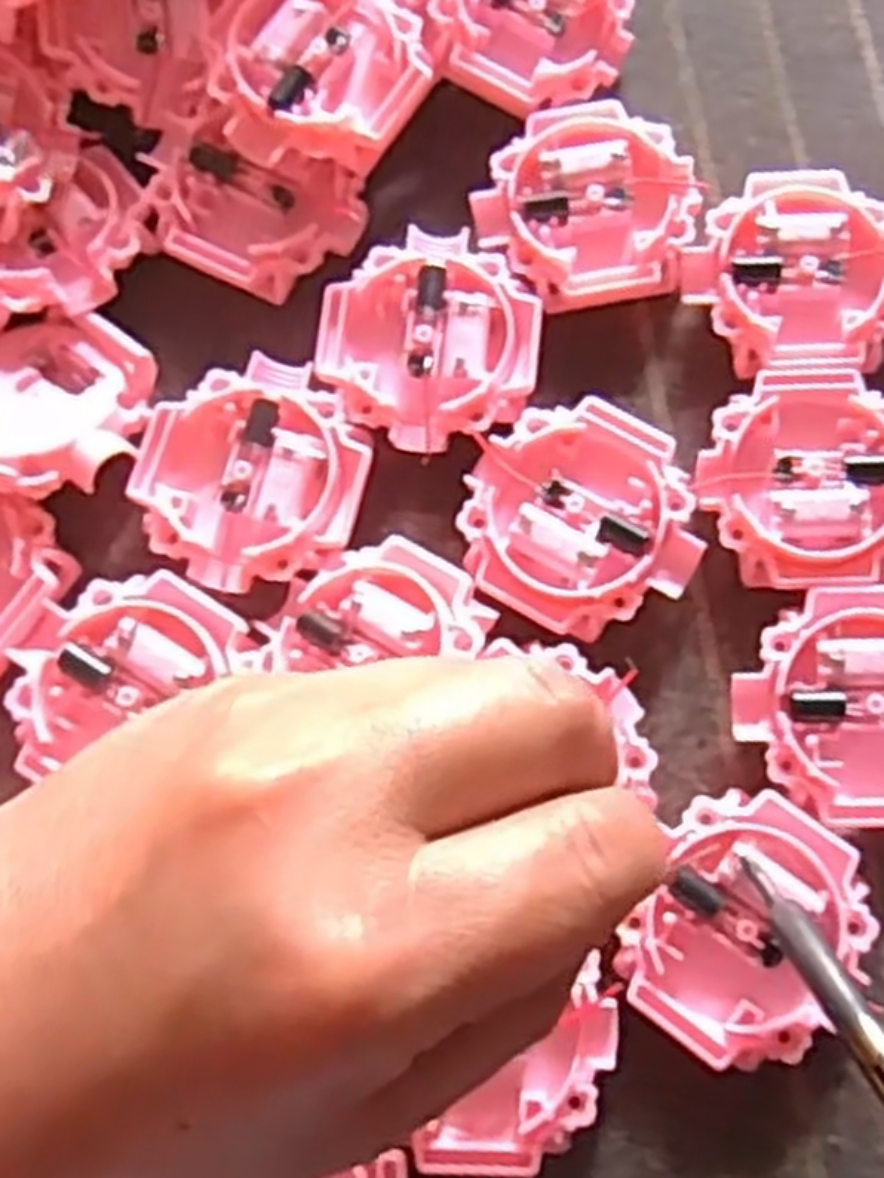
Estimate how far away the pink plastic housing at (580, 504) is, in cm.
27.3
